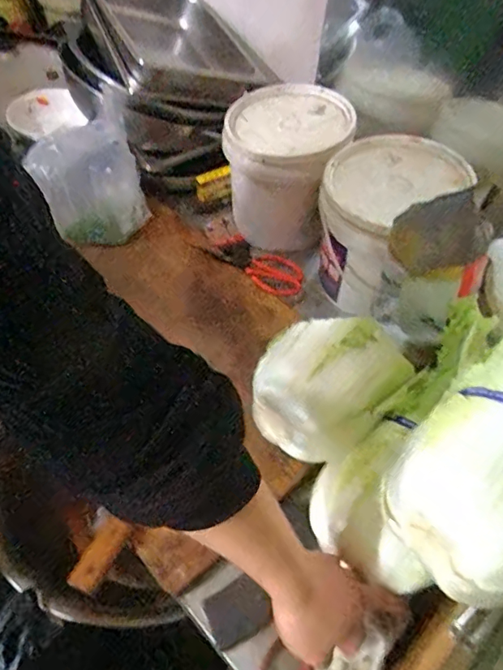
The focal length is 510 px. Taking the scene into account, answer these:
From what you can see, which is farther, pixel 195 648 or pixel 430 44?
pixel 430 44

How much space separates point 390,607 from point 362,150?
607mm

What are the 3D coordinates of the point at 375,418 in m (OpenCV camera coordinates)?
(0.137, 0.092, 0.565)

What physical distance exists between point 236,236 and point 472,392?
55.8 centimetres

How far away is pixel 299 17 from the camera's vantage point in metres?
0.87

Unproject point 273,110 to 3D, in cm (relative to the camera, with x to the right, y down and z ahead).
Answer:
(3.6, -35.9, 81.5)

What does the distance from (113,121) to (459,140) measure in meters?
0.57

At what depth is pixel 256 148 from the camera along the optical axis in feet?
2.48

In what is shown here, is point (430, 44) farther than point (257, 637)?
Yes

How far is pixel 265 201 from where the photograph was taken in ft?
2.60

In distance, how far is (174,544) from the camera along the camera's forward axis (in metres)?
0.57

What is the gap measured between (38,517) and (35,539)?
32mm

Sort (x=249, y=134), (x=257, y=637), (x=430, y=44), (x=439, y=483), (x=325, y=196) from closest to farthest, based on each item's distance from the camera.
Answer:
(x=439, y=483)
(x=257, y=637)
(x=325, y=196)
(x=249, y=134)
(x=430, y=44)

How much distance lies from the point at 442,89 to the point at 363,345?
59.5cm

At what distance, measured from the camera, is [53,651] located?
2.387ft

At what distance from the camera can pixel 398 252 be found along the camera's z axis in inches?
22.64

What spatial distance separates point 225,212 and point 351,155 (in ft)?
0.88

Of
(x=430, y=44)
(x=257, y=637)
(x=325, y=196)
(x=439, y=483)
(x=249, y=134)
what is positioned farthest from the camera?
(x=430, y=44)

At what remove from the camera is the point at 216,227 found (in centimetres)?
92.4

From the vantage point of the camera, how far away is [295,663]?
0.52 m

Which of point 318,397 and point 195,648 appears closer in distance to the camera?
point 318,397

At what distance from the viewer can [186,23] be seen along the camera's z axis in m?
1.04

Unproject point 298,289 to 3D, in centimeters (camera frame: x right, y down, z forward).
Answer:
(7.9, -7.6, 84.5)
